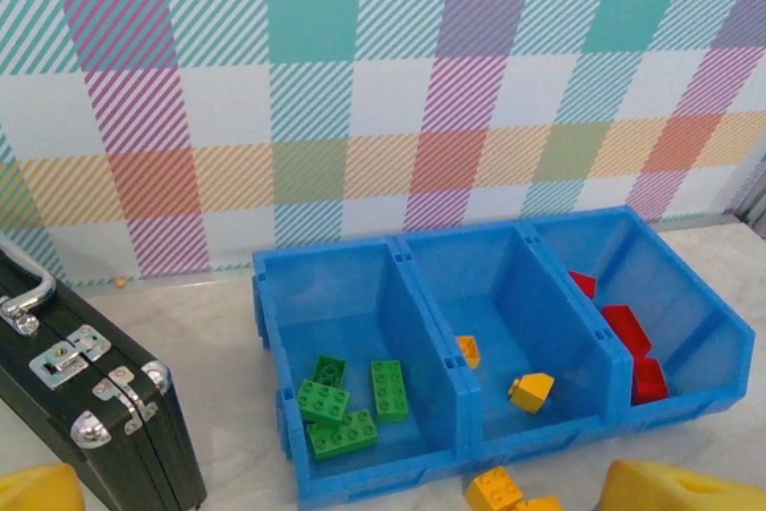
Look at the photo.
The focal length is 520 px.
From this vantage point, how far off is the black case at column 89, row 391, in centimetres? About 29.5 cm.
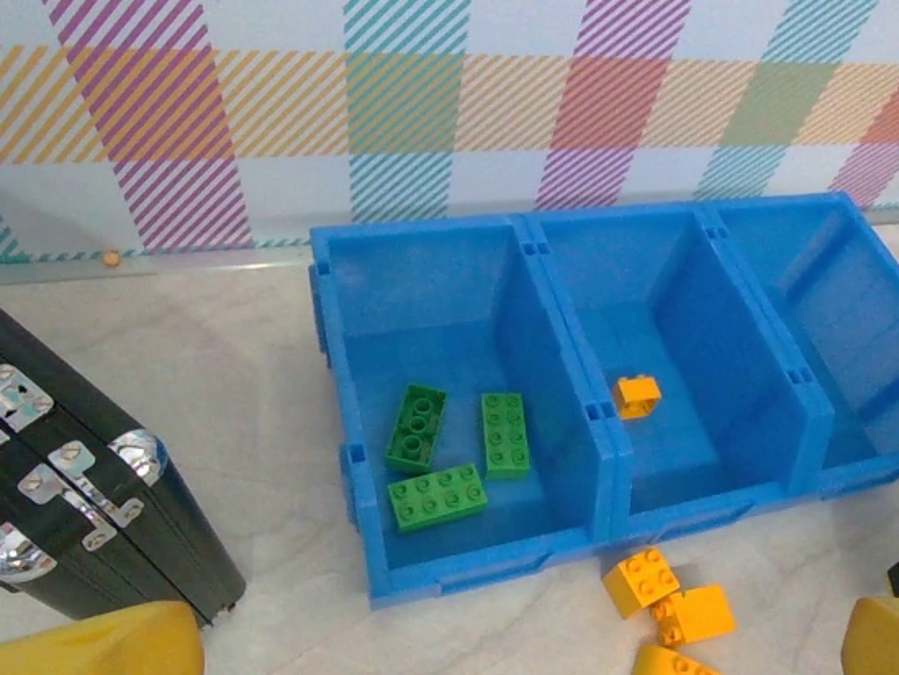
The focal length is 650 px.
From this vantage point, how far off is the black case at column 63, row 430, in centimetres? About 22.5 cm.
